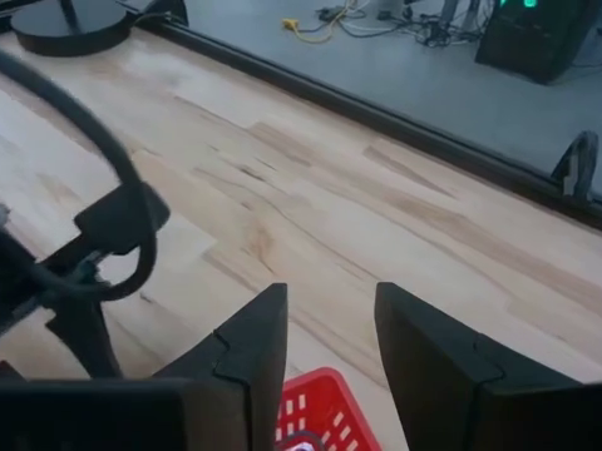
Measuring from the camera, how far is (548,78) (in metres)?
2.389

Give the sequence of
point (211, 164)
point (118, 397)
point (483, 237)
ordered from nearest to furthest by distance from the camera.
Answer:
point (118, 397) → point (483, 237) → point (211, 164)

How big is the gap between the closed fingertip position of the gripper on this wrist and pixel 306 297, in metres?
0.195

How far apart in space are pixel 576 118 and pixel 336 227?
2.365m

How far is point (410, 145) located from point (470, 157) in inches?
2.43

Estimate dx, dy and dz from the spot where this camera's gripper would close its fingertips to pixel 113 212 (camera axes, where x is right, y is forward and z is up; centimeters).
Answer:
(-9.8, 8.3, 2.6)

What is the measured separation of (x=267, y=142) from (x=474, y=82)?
2.350 m

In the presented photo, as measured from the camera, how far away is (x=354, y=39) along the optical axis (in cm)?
274.3

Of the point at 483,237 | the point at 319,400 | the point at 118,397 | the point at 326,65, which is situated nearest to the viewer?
the point at 118,397

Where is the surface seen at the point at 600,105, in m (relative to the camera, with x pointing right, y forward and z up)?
(1.645, 2.263, 0.659)

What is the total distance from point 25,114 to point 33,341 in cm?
29.7

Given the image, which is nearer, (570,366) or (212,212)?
(570,366)

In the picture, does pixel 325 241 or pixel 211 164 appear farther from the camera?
pixel 211 164

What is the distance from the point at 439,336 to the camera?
0.245 feet

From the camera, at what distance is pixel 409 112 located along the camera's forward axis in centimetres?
212.0

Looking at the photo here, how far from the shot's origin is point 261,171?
0.398 meters

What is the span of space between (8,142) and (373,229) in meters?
0.374

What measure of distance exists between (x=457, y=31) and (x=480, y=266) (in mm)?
2957

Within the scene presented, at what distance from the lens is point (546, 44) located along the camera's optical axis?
2.295 m

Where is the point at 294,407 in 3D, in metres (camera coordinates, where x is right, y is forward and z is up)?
(-0.004, 0.203, -0.091)

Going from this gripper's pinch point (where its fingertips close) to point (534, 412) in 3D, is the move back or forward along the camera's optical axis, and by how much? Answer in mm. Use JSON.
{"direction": "back", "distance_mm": 62}

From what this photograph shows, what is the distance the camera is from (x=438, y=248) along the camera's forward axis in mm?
342

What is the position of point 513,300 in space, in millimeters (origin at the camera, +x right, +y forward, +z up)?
(161, 310, -57)

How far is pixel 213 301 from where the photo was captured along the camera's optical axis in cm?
29.4

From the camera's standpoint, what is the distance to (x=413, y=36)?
2809 mm

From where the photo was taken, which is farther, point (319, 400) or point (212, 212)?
point (212, 212)

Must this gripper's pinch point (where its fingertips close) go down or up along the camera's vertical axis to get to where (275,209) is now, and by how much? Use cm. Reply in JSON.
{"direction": "up", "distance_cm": 3.3}
